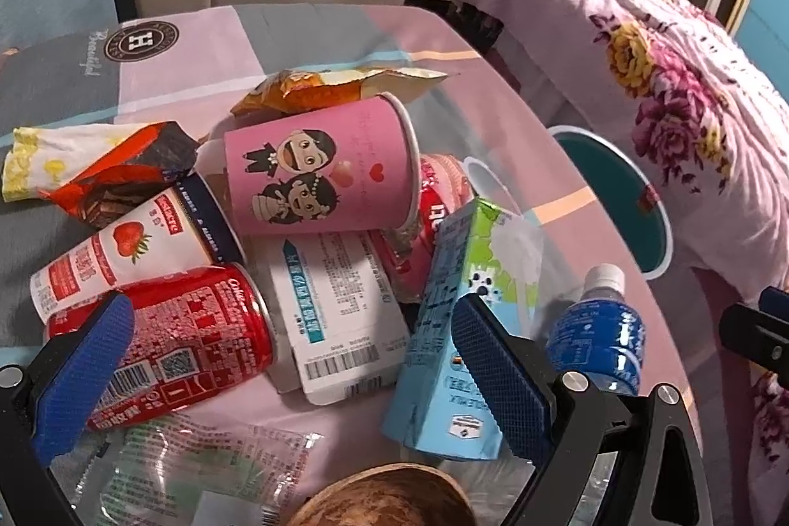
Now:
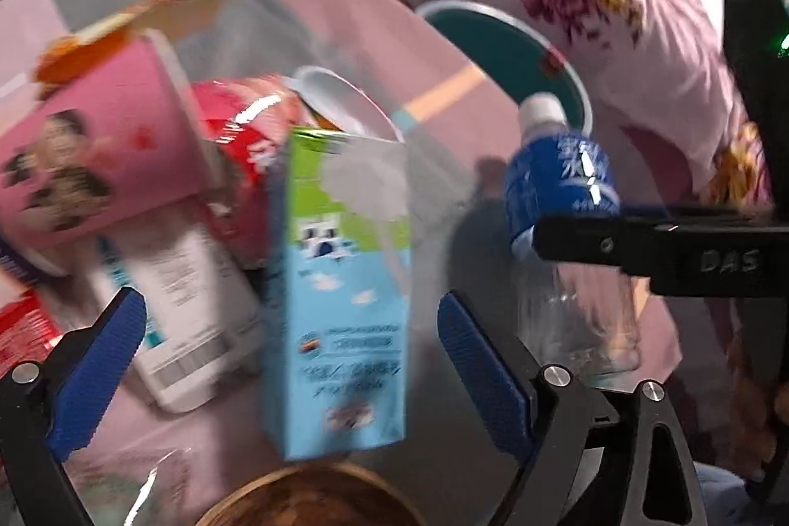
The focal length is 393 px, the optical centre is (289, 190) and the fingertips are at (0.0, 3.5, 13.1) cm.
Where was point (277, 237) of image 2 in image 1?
[441, 278]
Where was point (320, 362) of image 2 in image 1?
[460, 376]
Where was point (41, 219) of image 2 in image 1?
[268, 207]
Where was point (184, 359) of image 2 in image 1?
[335, 359]
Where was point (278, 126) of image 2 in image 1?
[452, 196]
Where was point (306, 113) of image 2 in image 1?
[471, 193]
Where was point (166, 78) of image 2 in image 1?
[407, 133]
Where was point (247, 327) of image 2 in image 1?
[394, 345]
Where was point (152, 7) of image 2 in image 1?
[378, 73]
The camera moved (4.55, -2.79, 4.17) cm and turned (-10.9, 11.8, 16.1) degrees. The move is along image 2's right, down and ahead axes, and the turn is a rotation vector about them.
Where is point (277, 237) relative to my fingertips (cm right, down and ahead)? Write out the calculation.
Same point in image 1: (441, 278)
Lens distortion: too large to triangulate
Depth ≈ 14.4 cm
Right of the camera = (x − centre x) × depth ÷ focal length = (277 − 289) × 14.4 ÷ 393 = -0.4 cm
Down from the camera = (y − centre y) × depth ÷ focal length = (237 − 190) × 14.4 ÷ 393 = 1.7 cm
Offset = (right, down, depth) − fingertips = (-0.4, 1.7, 14.4) − (0.0, 3.5, 13.1) = (-0.4, -1.8, 1.3) cm
If I closed now, would that point be between the fingertips? no
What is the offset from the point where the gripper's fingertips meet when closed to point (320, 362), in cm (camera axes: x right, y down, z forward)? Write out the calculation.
Same point in image 1: (460, 376)
Lens distortion: noticeable, but triangulation still works here
Without the rotation = (460, 376) rotated by (10.9, -11.8, -16.1) degrees = (393, 246)
Shift in y = 246 − 362 = -116 px
Pixels from centre = 246 − 190 = 56 px
Depth = (focal length × move down − pixels from centre × move ahead) ÷ shift = (393 × (-2.79) − 56 × 4.17) ÷ (-116) = (-1096.47 − 233.52) ÷ (-116) = -1329.99 ÷ (-116) = 11.5 cm
Right of the camera ≈ 1.0 cm
Down from the camera ≈ 5.4 cm
Offset = (right, down, depth) − fingertips = (1.0, 5.4, 11.5) − (0.0, 3.5, 13.1) = (1.0, 1.9, -1.6) cm
If I closed now, would that point be between the fingertips? maybe
